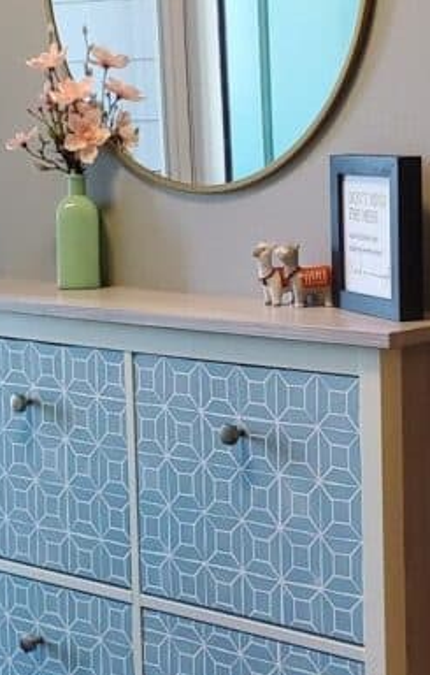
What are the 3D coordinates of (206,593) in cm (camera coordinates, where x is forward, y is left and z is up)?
(241, 1, -36)

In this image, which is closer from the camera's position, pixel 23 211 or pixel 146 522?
pixel 146 522

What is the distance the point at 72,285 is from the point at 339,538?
73 centimetres

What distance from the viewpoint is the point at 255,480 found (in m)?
2.31

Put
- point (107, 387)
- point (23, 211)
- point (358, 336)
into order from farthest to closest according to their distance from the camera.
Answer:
point (23, 211) → point (107, 387) → point (358, 336)

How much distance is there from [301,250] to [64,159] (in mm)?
448

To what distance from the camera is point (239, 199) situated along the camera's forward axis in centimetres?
258

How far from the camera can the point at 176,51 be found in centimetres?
261

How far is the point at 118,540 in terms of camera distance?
99.4 inches

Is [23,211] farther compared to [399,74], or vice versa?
[23,211]

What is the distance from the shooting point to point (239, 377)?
231cm

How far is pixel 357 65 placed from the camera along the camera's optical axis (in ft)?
7.79

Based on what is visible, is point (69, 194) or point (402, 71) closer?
point (402, 71)

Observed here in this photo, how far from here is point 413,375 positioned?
219cm

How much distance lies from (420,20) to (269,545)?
28.8 inches

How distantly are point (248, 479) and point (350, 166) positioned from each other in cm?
44

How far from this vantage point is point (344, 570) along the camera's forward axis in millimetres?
2214

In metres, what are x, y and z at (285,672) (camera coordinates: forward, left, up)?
(2.31, -0.09, -0.45)

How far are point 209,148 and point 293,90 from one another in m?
0.20

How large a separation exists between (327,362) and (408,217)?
8.4 inches

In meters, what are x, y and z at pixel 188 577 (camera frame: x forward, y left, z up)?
(2.43, 0.04, -0.34)

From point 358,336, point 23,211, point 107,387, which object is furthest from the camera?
point 23,211

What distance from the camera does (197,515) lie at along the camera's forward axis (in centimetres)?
240
